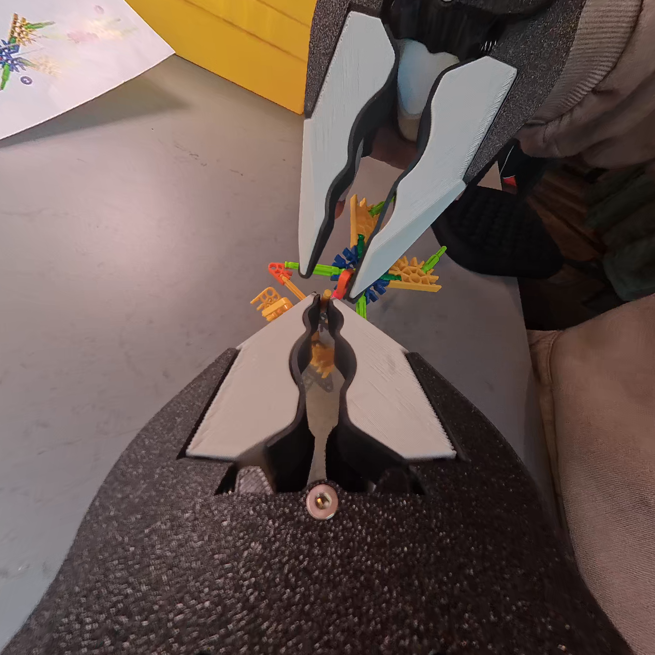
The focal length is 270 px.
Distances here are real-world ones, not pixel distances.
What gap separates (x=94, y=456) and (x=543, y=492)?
0.937 feet

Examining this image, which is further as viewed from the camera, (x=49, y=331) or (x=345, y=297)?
(x=49, y=331)

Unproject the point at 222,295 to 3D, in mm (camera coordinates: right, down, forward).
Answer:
(-74, -23, 195)

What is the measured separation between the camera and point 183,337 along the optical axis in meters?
0.17

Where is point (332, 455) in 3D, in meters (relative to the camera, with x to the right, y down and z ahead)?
(0.003, 0.079, 0.168)

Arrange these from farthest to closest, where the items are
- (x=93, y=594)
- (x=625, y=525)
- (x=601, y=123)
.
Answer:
(x=601, y=123)
(x=625, y=525)
(x=93, y=594)

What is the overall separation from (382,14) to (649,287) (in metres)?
1.53

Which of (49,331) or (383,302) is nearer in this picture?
(49,331)

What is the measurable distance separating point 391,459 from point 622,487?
193mm

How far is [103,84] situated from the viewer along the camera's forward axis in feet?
0.74

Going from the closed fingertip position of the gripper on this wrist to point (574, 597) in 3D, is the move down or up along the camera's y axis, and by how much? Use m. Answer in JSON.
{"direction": "down", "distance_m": 0.058}

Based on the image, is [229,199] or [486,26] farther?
[229,199]

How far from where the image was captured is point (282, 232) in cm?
23.8

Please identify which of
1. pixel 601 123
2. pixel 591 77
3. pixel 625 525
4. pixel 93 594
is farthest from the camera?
pixel 601 123

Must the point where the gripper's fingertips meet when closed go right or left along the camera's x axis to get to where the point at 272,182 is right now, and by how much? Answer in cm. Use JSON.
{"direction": "left", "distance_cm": 5.3}

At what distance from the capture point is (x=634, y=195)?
1752 mm

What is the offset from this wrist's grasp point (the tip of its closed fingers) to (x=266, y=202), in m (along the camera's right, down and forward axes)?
(-0.055, -0.099, 0.096)

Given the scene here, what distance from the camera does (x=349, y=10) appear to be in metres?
0.11

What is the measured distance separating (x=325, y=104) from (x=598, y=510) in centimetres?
26.0

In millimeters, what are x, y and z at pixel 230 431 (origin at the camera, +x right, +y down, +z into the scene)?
(-24, 26, 69)

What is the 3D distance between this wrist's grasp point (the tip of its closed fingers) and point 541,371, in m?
0.23

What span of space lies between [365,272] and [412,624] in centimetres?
10.7

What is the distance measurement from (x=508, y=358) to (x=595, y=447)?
87mm

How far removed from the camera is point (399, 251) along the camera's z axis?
12.2 centimetres

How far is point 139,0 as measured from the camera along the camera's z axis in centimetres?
27.1

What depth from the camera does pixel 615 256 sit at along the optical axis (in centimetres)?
127.1

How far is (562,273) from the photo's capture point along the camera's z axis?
5.513 ft
